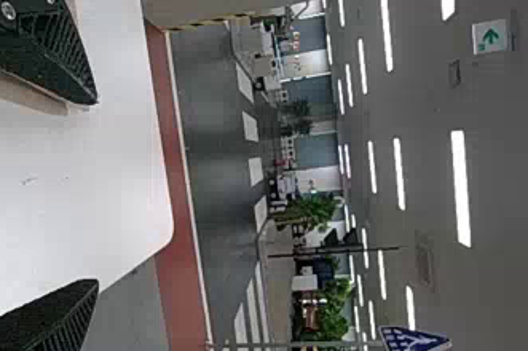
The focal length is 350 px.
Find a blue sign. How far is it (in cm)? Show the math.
Pixel: (412, 347)
Edge pixels: (385, 345), (450, 345)
Size in pixels = 450 − 385 = 65 px
Actual size ≈ 47.8 cm
Distance from the camera = focal length × actual size ÷ size in pixels = 350 × 47.8 ÷ 65 = 257.4 cm
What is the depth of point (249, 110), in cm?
762.1
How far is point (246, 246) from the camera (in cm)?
564.9
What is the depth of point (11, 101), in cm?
30.2
